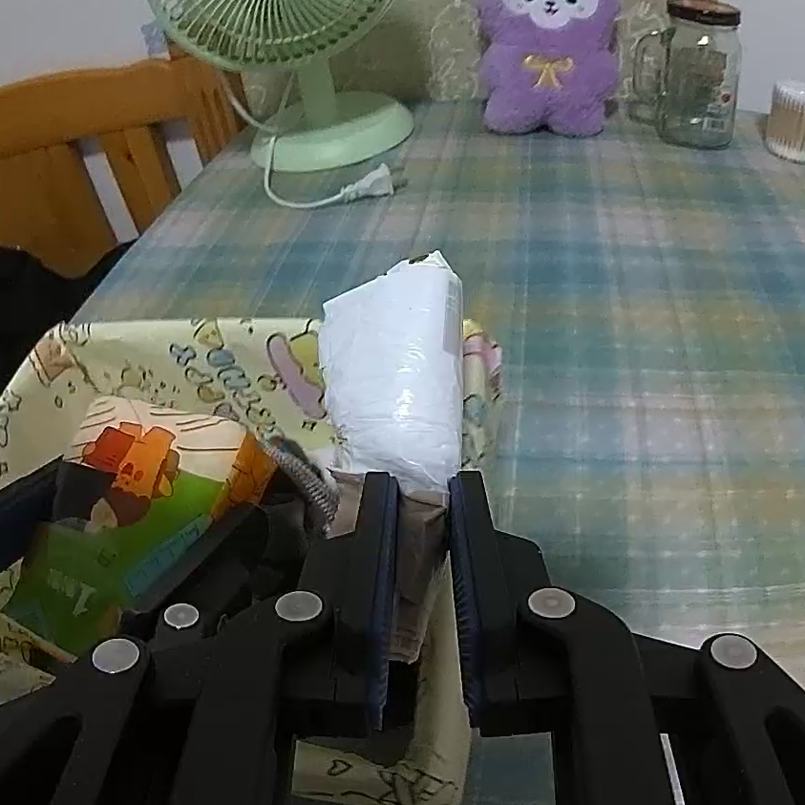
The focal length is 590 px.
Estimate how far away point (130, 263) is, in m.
0.45
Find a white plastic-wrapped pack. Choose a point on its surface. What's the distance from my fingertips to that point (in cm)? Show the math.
Where the fingertips would meet: pixel (424, 504), depth ≈ 12.9 cm
White plastic-wrapped pack: pixel (389, 337), depth ≈ 13.8 cm
Ahead = object depth − fingertip depth = 13.8 − 12.9 = 0.9 cm
Right of the fingertips ≈ -0.8 cm
Down from the fingertips ≈ -3.8 cm
Distance = √(ahead² + right² + down²) = √(0.9² + (-0.8)² + (-3.8)²) = 4.0 cm
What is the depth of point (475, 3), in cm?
55.3
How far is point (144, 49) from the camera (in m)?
0.63
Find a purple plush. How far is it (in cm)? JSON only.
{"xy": [548, 70], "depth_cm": 49.1}
